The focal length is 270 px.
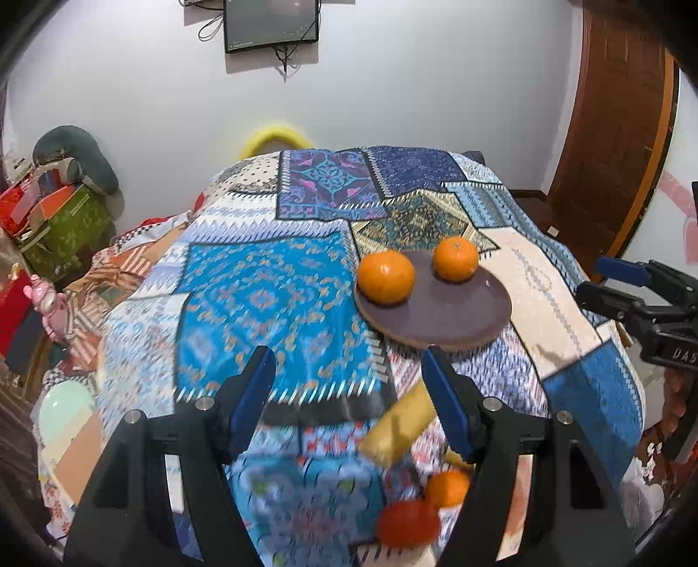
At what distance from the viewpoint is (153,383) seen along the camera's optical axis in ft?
0.663

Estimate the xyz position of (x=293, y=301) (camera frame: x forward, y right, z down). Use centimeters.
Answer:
(30.5, -6.5, 2.3)

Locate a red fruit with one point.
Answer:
[408, 522]

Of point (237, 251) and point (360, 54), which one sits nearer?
point (237, 251)

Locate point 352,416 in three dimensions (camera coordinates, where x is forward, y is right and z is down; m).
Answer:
(0.219, 0.002, 0.121)

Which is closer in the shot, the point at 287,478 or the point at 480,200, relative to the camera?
the point at 287,478

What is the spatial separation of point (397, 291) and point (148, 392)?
0.951ft

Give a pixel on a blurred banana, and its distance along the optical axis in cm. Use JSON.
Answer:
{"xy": [399, 421], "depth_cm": 19.1}

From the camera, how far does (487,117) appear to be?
125.0 centimetres

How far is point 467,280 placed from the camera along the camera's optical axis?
1.135ft

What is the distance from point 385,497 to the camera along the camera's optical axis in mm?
167

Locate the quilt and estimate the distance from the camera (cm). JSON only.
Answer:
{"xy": [271, 297], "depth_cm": 30.7}

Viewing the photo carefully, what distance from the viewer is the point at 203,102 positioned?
867 mm

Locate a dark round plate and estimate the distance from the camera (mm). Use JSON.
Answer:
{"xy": [441, 314], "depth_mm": 300}

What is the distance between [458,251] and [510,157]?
1.747 m

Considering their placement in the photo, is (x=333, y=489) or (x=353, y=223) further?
(x=353, y=223)

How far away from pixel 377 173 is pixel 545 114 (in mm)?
1807

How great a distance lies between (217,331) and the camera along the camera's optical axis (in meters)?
0.254

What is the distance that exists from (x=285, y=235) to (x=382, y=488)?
1.169 ft

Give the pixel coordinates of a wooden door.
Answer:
[611, 144]

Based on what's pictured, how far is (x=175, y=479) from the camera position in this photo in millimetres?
164

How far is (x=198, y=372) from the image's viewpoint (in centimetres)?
22.6
